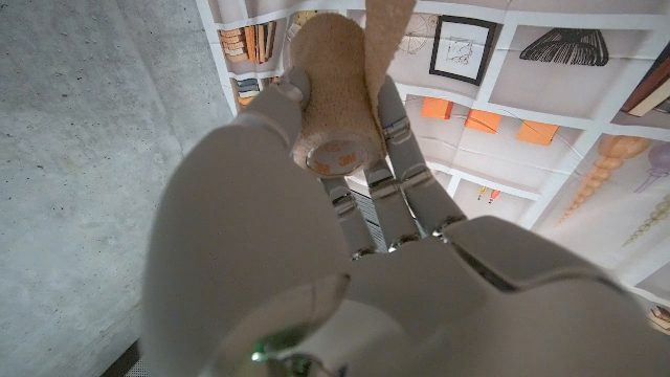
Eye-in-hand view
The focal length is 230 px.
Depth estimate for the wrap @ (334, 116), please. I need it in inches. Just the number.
4.5

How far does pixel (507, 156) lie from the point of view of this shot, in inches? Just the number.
20.1

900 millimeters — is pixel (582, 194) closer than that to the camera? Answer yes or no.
yes

